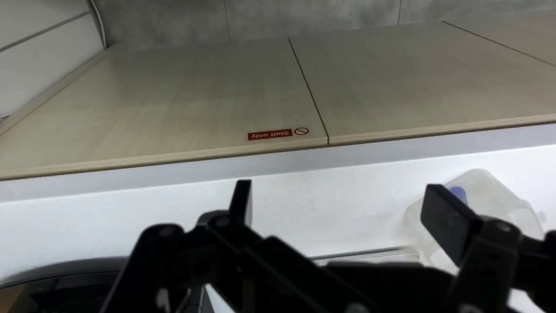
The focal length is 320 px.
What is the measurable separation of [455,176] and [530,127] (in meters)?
0.129

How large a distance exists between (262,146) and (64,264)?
0.316 metres

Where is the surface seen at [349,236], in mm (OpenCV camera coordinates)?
(98, 111, 449)

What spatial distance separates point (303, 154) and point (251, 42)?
2.316 feet

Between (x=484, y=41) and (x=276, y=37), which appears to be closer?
(x=484, y=41)

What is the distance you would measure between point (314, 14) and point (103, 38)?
71.8 cm

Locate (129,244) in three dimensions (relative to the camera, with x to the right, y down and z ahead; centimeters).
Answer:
(-20.2, 11.6, 42.9)

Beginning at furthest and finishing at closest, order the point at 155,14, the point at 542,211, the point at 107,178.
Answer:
the point at 155,14
the point at 542,211
the point at 107,178

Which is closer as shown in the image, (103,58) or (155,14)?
(103,58)

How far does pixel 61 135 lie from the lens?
53.3 centimetres

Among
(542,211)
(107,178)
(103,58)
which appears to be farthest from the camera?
(103,58)

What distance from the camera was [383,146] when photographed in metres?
0.411

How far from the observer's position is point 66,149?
0.489 meters

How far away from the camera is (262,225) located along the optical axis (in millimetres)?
426

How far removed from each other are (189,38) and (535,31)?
3.402 ft

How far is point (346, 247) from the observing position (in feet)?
1.512

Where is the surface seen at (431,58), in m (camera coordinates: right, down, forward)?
(0.343, -0.224, 0.722)

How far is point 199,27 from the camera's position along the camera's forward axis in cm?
111.0

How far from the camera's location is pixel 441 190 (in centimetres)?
14.7

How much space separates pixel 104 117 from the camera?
589 mm

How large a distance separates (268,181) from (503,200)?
262 mm

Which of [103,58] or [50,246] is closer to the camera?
[50,246]

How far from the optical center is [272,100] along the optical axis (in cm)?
59.6
